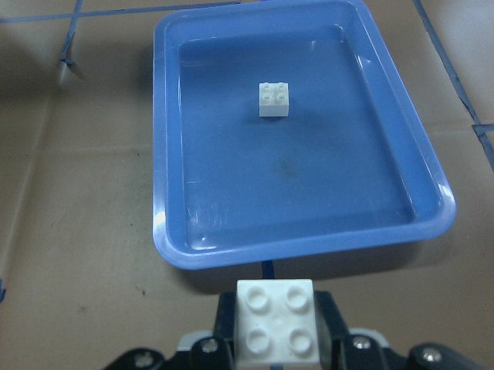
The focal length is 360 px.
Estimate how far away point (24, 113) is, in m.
0.406
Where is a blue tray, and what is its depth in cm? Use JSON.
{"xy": [340, 175], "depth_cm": 35.6}
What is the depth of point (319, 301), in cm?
14.5
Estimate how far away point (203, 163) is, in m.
0.368
